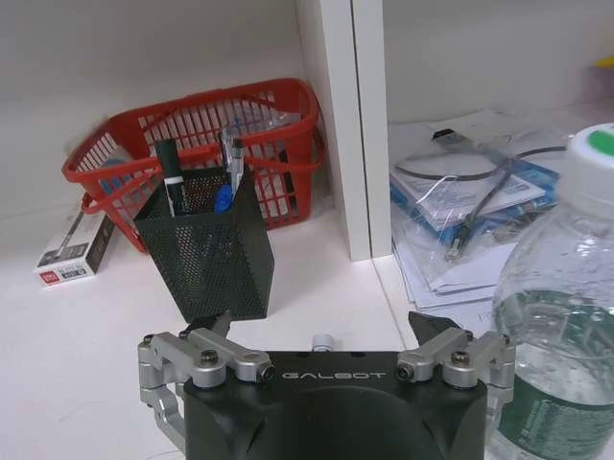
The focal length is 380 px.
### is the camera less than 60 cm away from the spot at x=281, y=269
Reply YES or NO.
YES

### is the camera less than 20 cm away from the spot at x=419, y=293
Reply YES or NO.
NO

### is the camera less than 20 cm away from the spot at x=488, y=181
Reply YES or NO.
NO

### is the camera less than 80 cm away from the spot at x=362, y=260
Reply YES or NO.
YES

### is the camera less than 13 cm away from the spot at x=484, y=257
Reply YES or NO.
NO

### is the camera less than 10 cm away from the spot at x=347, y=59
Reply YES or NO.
NO

